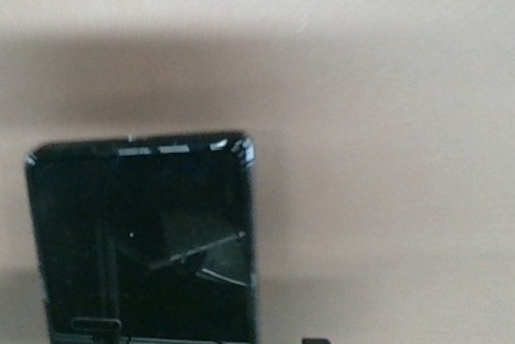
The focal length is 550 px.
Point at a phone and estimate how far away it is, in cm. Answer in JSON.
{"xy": [143, 221], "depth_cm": 17.0}
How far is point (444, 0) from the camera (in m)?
0.165
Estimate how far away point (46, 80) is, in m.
0.175
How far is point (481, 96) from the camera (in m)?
0.172
